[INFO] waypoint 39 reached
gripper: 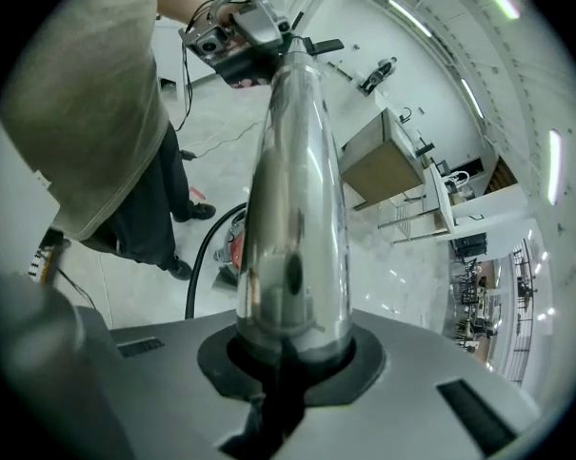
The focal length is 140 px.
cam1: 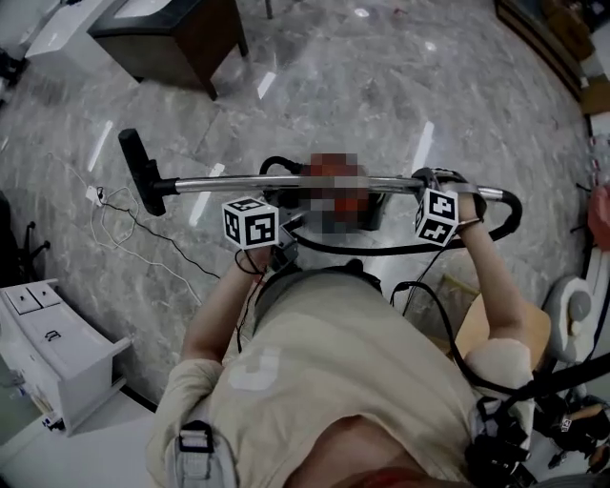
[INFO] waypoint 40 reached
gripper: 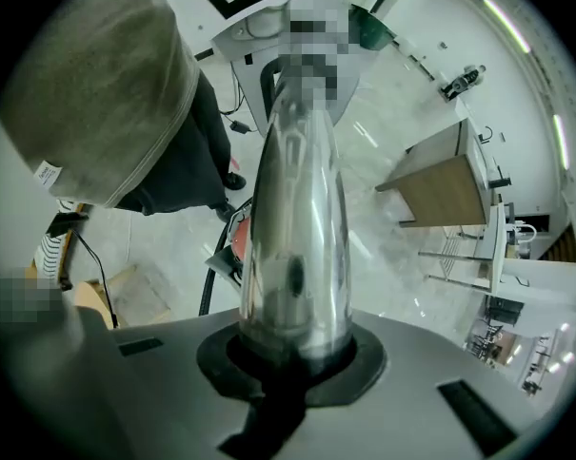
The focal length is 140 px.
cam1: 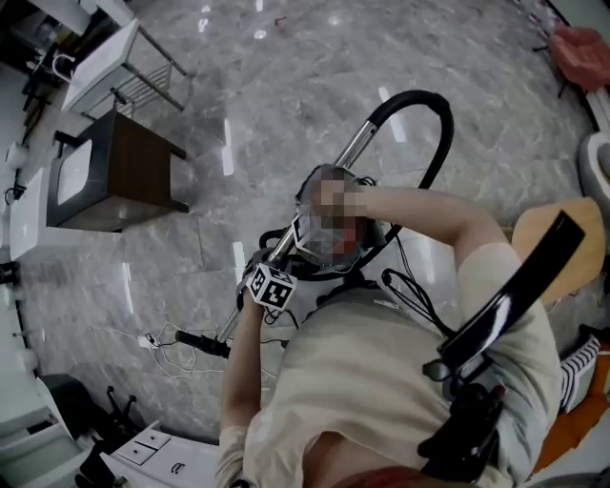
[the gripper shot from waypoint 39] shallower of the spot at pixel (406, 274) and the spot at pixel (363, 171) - the spot at pixel (363, 171)
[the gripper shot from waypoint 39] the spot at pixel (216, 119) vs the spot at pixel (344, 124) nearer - the spot at pixel (216, 119)
